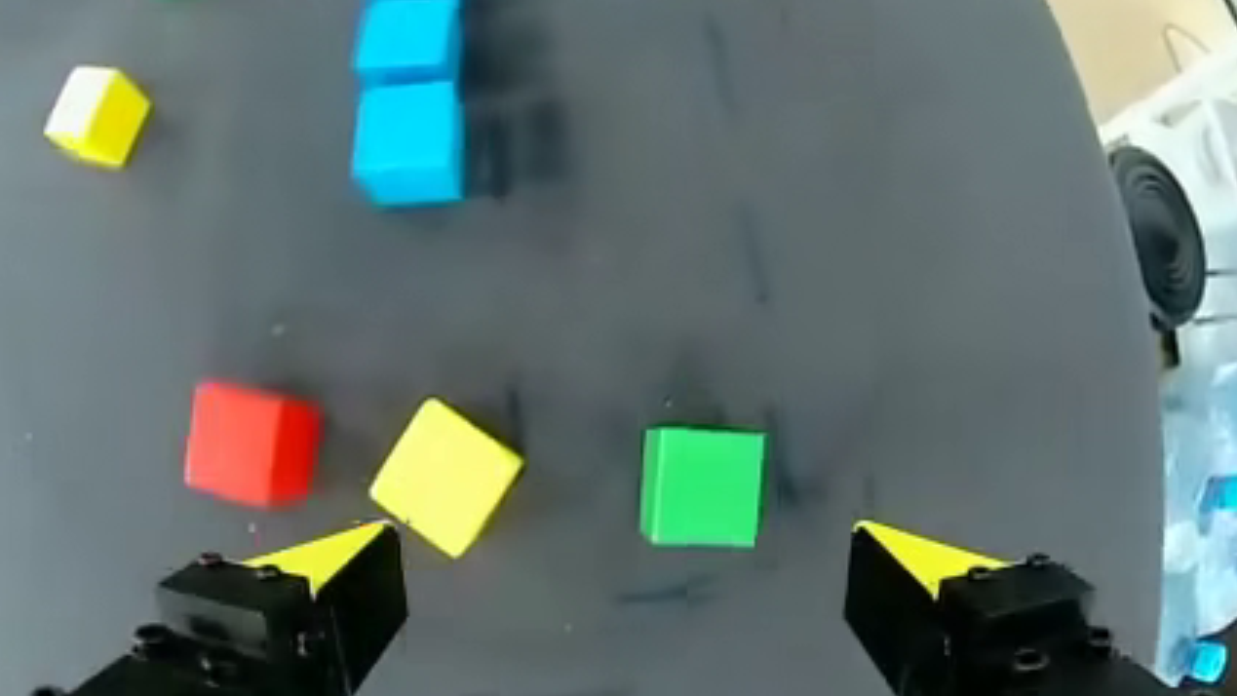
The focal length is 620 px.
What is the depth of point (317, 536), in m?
0.170
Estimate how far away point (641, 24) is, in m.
0.224
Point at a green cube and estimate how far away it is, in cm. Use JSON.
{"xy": [703, 483], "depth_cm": 16.2}
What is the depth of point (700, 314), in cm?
20.3
